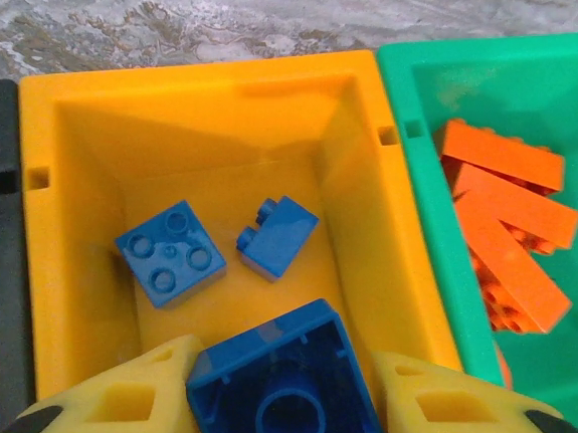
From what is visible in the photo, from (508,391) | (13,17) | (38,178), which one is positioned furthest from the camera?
(13,17)

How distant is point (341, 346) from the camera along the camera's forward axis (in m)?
0.078

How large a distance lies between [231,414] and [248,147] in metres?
0.122

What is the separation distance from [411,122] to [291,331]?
92 millimetres

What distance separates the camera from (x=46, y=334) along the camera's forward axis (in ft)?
0.347

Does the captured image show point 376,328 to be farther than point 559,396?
No

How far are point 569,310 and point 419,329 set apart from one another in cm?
13.9

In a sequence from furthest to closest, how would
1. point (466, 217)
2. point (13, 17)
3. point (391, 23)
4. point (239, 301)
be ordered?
point (391, 23) → point (13, 17) → point (239, 301) → point (466, 217)

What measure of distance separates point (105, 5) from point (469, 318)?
0.240m

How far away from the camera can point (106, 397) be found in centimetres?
6.7

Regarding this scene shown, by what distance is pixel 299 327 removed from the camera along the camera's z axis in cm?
7.9

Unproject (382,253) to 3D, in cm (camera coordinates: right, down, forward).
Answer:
(3.4, 1.3, 14.3)

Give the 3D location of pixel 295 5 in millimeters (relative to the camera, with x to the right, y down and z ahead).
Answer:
(4, -127, 237)

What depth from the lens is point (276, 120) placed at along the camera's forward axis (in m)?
0.160

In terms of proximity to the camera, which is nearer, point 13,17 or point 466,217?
point 466,217

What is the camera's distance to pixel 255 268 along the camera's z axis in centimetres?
17.8

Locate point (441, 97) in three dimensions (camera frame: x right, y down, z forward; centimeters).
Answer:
(6.6, -5.1, 16.9)

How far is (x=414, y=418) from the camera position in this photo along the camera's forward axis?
0.197 ft

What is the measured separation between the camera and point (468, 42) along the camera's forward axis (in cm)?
15.0

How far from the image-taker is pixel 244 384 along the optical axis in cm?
8.7

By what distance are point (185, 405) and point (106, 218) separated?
0.108 meters

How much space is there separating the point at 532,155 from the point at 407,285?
0.119 meters

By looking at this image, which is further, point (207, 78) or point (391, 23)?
point (391, 23)
